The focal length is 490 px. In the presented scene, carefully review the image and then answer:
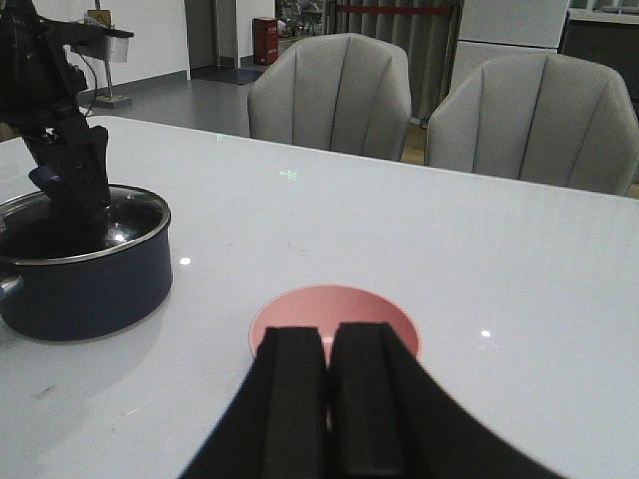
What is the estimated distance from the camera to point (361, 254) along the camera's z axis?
613 millimetres

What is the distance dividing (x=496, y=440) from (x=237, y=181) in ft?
2.53

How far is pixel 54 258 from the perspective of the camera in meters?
0.43

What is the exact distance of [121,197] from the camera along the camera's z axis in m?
0.52

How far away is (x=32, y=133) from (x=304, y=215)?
382 millimetres

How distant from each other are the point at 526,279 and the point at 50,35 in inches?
20.82

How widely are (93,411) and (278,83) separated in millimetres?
1172

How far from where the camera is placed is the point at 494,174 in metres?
1.28

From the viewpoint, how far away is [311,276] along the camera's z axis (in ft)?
1.84

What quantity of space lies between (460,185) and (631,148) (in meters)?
0.51

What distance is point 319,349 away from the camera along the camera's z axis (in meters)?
0.10

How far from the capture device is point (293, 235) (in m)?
0.65

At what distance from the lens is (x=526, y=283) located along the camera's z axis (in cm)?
56.9

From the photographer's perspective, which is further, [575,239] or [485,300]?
[575,239]

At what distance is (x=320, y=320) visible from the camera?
0.42 m

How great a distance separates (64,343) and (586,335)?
494mm

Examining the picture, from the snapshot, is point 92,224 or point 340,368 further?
point 92,224

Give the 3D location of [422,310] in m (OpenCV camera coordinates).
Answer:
(0.111, 0.087, 0.514)

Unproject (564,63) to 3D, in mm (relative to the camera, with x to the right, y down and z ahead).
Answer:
(605, -402, 1210)

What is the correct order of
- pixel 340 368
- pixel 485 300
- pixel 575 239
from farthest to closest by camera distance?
pixel 575 239 → pixel 485 300 → pixel 340 368

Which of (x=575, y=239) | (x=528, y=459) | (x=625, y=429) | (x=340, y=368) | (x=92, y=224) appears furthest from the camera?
(x=575, y=239)

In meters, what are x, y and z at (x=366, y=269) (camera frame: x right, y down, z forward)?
(0.060, 0.050, 0.582)

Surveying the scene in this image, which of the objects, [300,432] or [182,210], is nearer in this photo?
[300,432]
